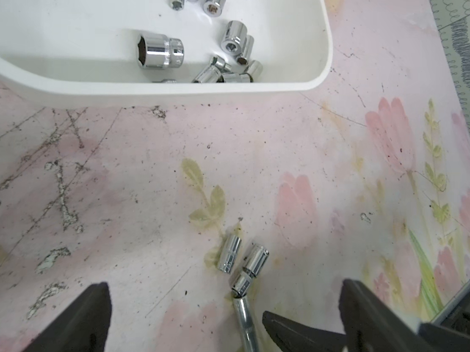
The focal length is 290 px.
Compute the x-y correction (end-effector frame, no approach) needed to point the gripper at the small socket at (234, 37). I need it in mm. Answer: right by 8 mm, then up by 49 mm
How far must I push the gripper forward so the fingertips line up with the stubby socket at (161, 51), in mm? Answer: 151 mm
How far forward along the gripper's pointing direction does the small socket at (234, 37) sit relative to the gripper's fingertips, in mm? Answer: 197 mm
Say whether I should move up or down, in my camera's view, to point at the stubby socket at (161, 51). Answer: up
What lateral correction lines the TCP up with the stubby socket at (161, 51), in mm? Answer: left by 47 mm
